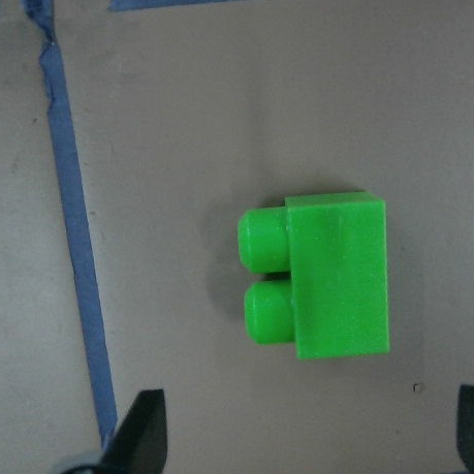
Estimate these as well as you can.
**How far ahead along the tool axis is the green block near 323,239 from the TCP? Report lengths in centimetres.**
2.8 cm

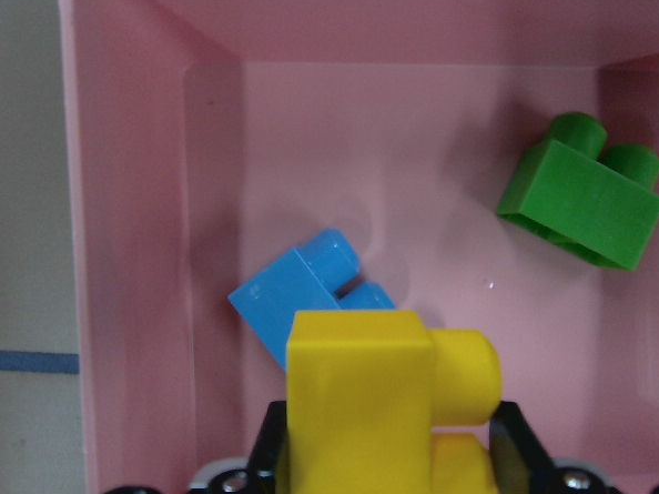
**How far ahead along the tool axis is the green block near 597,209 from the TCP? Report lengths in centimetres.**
9.2 cm

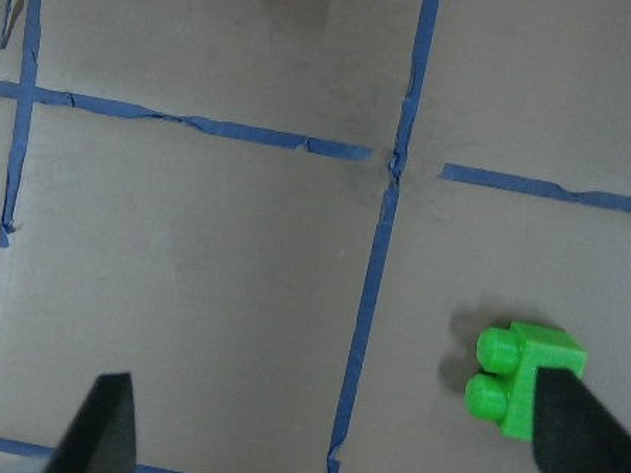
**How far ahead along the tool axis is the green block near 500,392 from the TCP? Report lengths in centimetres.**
23.3 cm

